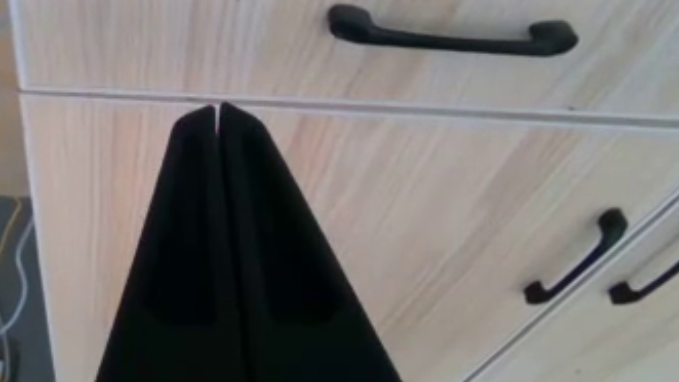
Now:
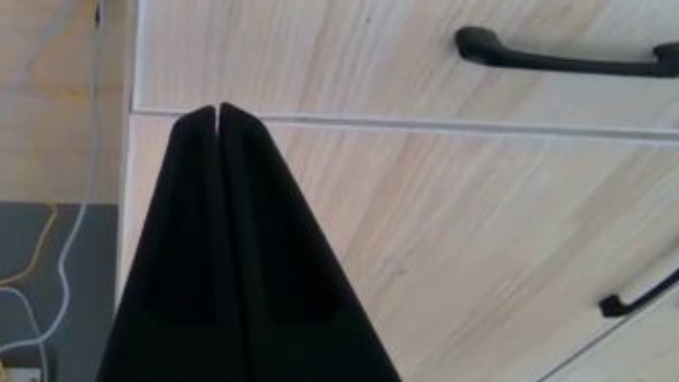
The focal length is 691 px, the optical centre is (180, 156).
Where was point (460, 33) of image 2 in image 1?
[332, 11]
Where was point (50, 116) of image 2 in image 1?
[12, 108]
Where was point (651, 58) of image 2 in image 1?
[526, 36]
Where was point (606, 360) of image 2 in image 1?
[540, 348]
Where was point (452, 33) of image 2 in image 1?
[324, 11]
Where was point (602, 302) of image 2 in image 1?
[526, 288]
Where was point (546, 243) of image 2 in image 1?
[456, 227]
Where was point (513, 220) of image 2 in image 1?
[418, 204]
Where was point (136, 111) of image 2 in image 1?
[24, 91]
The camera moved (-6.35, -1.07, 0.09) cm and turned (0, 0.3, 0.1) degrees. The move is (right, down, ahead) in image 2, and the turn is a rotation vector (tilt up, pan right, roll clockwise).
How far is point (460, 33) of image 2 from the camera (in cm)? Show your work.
In image 1: (332, 11)
Lens distortion: small
With the camera's turn undone = (332, 11) rotated by (0, -0.3, -0.1) degrees = (328, 11)
Parallax in x = 328 - 460 = -132 px
Pixels from centre = 328 - 180 = 148 px
Depth = (focal length * move right - pixels from centre * move ahead) / parallax = (691 * (-6.35) - 148 * 0.09) / (-132) = (-4387.85 - 13.32) / (-132) = -4401.17 / (-132) = 33.3 cm
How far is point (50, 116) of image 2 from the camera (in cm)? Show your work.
In image 1: (12, 108)
Lens distortion: small
With the camera's turn undone = (12, 108) rotated by (0, -0.3, -0.1) degrees = (8, 108)
Parallax in x = 8 - 50 = -42 px
Pixels from centre = 8 - 180 = -172 px
Depth = (focal length * move right - pixels from centre * move ahead) / parallax = (691 * (-6.35) - (-172) * 0.09) / (-42) = (-4387.85 - (-15.48)) / (-42) = -4372.37 / (-42) = 104.1 cm
